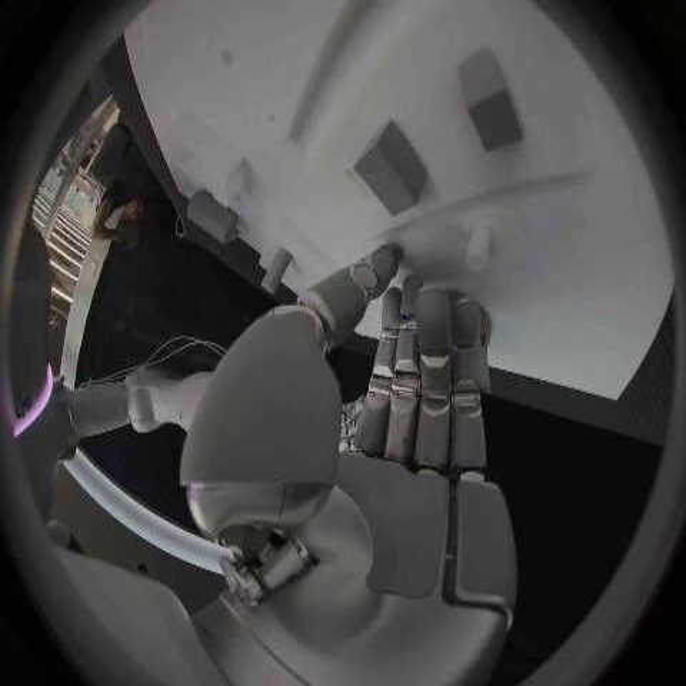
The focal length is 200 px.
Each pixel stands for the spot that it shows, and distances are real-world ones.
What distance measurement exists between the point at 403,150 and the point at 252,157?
4.30 inches

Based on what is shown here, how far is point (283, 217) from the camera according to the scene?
14.7 centimetres

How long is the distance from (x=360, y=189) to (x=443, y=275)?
65mm

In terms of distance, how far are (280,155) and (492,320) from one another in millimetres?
166

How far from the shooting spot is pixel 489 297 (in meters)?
0.100

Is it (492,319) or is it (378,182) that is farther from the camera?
(492,319)

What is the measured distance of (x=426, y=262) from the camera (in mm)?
110

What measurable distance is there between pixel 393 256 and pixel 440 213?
3.9 cm

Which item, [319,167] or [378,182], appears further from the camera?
[319,167]

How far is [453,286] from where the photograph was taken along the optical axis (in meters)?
0.113

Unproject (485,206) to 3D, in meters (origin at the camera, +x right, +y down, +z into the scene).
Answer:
(0.057, -0.045, 0.060)

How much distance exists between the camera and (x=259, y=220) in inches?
6.98

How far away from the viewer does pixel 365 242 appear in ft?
0.417

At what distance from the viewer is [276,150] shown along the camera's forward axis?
0.089m

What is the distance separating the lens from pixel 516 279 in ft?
0.249

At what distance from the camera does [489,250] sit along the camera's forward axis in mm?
77

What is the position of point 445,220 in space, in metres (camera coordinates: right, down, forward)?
(0.047, -0.046, 0.078)

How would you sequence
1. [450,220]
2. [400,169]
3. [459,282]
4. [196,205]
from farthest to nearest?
[196,205]
[459,282]
[450,220]
[400,169]

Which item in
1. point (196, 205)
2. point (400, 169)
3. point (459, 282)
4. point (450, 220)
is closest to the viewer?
point (400, 169)

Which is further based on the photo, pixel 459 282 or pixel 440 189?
pixel 459 282

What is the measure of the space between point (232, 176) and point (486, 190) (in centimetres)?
15.1

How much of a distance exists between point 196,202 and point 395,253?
218 mm

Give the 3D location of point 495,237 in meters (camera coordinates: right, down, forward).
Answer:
(0.068, -0.038, 0.068)
